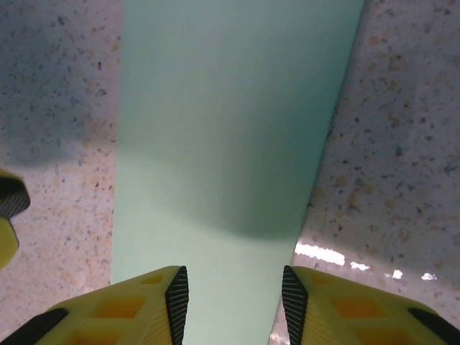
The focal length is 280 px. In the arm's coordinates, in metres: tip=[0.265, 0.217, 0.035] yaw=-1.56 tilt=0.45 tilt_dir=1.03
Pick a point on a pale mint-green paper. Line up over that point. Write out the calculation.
Pale mint-green paper: at (231, 82)
Spot straight below the gripper: (260, 242)
Error right in the picture ≈ -0.011 m
Error up in the picture ≈ 0.065 m
Picture right, in the arm's axes = (cos(yaw), sin(yaw)) = (cos(-1.56), sin(-1.56)) = (0.011, -1.000)
Picture up, in the arm's axes = (-sin(yaw), cos(yaw)) = (1.000, 0.011)
Move = error right × picture right + error up × picture up = -0.011 × (0.011, -1.000) + 0.065 × (1.000, 0.011) = (0.065, 0.012) m
Goal = tip + move = (0.265, 0.217) + (0.065, 0.012) = (0.330, 0.229) m
Distance to move = √(0.065² + 0.012²) = 0.066 m
Lined up before moving (within 0.02 m)? 0.066 ≥ 0.02, so no
